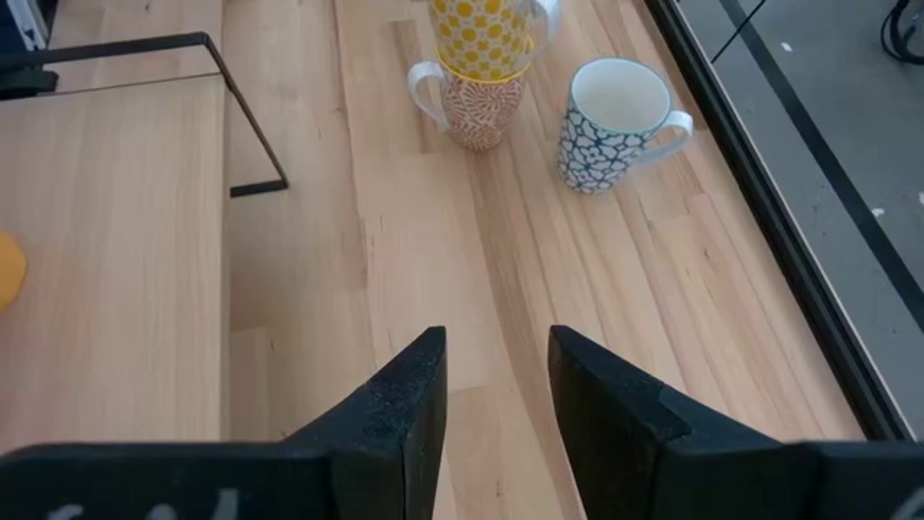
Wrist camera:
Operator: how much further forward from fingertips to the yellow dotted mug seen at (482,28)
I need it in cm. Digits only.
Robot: 29.7
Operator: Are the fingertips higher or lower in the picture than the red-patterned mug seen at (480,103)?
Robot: lower
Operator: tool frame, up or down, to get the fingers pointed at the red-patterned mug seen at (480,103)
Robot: up
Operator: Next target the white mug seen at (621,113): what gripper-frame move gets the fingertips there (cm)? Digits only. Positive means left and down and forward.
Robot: (-13.0, -3.6, 33.7)
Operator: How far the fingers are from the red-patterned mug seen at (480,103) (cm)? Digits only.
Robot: 35.4
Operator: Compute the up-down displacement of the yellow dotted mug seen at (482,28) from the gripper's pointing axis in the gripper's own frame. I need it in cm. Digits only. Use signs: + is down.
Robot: -9.9
